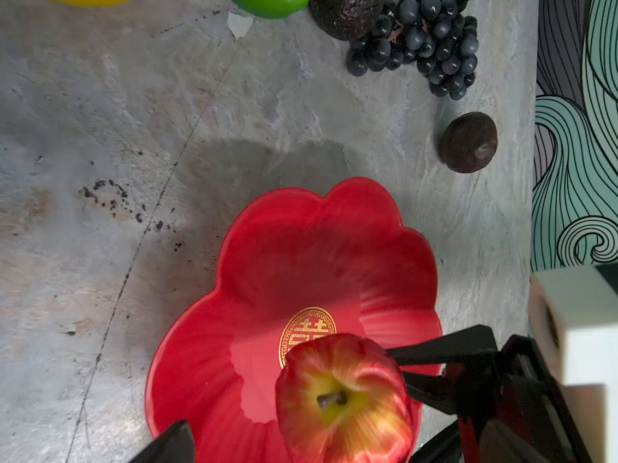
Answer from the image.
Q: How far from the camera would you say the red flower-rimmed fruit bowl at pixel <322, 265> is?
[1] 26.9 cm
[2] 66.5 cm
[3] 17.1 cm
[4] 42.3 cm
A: 1
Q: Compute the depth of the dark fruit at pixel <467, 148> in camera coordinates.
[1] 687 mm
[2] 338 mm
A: 2
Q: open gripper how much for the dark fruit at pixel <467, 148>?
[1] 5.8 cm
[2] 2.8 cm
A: 1
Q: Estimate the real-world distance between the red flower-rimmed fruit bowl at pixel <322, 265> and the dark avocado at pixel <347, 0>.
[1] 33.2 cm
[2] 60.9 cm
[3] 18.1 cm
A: 3
